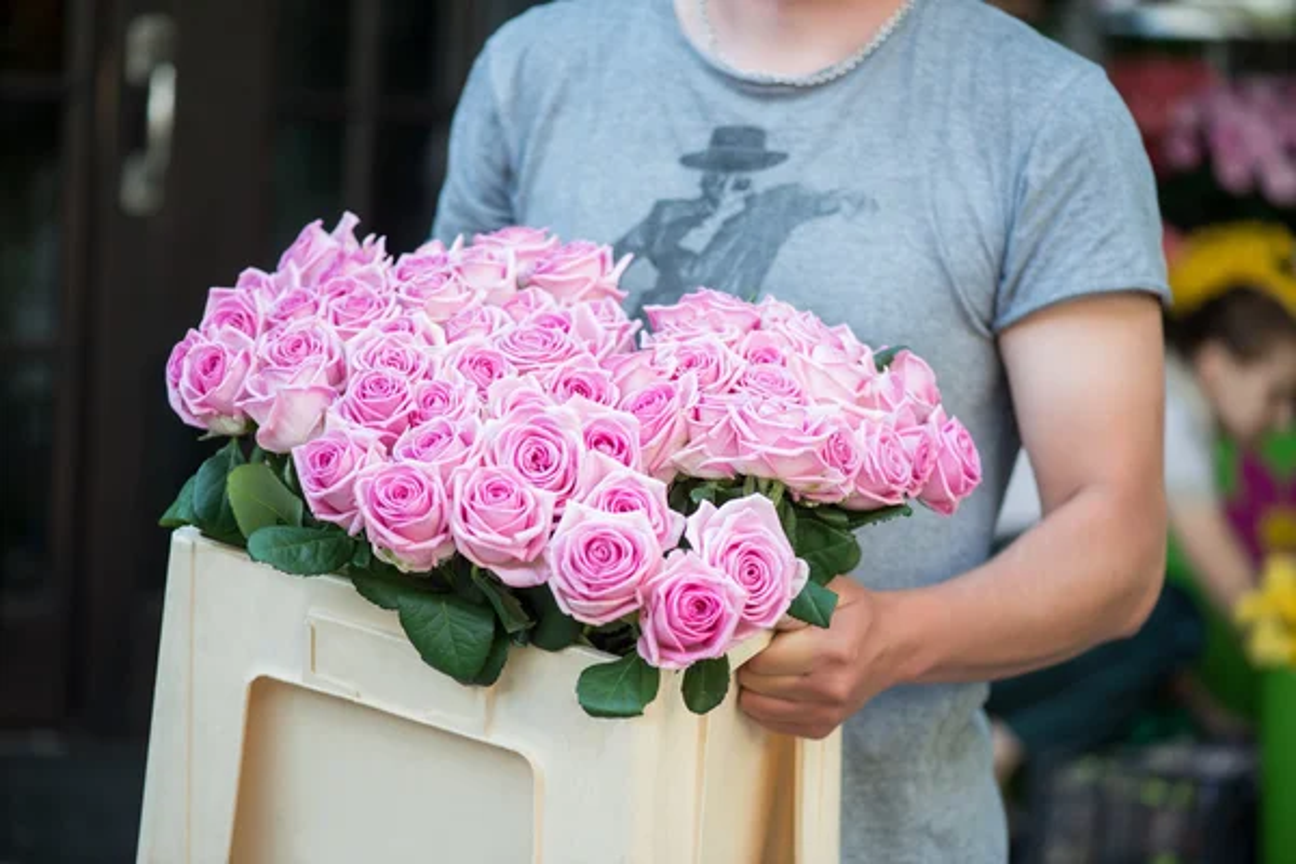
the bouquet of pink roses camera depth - 1.54 metres
